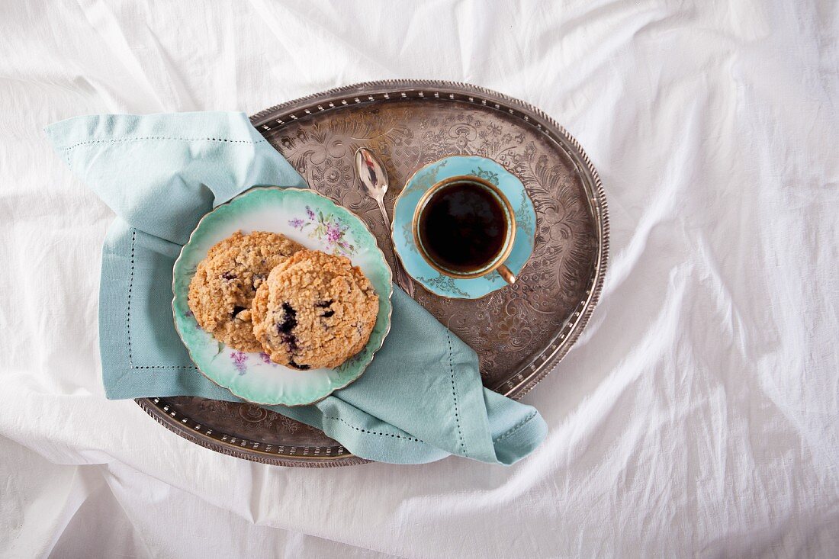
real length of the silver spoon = 5.4 inches.
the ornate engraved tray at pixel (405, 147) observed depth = 23.9 inches.
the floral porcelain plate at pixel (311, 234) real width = 7.4 inches.
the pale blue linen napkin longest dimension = 19.6 inches.
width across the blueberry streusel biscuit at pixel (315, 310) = 4.0 inches.
